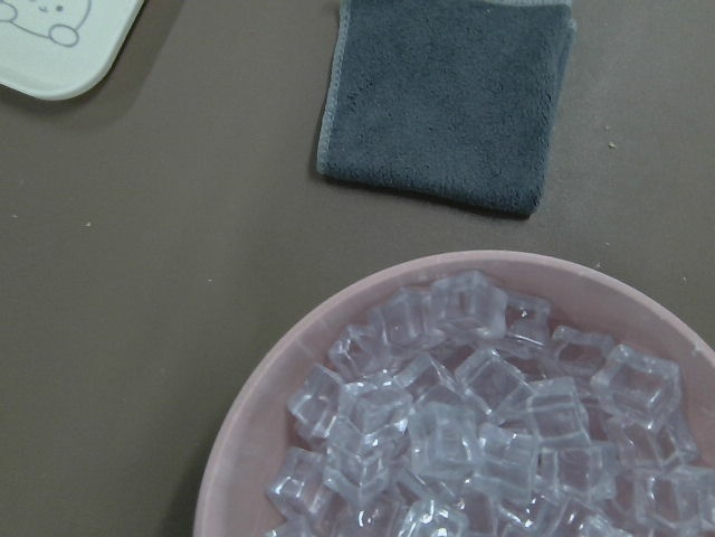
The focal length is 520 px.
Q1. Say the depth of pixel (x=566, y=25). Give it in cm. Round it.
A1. 29 cm.

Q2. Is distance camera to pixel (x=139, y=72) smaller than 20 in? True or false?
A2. True.

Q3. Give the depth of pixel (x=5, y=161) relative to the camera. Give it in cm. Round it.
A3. 29 cm.

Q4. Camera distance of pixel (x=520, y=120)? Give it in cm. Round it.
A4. 28 cm.

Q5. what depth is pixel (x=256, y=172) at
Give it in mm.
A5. 289 mm.

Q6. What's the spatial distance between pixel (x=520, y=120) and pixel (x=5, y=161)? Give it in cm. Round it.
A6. 29 cm.

